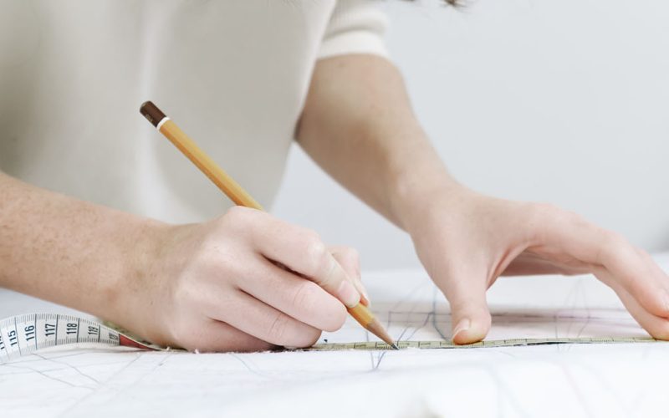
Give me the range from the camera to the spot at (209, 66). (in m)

Around 0.755 meters

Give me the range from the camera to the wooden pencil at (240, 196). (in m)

Around 0.538 meters

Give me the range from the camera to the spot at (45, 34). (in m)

Around 0.668 meters

